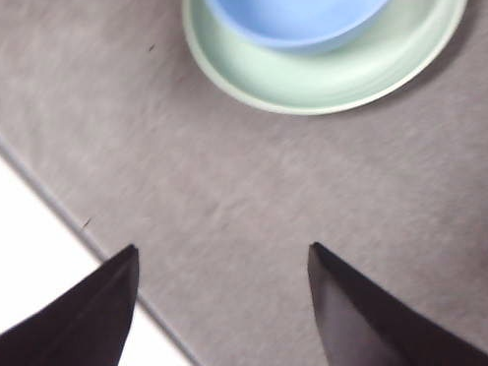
Operator: left shift needed to align gripper with the green plate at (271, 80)?
(A) Yes
(B) No
Robot: (B)
Operator: how far forward along the gripper's pointing direction is the green plate relative to the finger tips
(A) 43 cm
(B) 23 cm
Robot: (B)
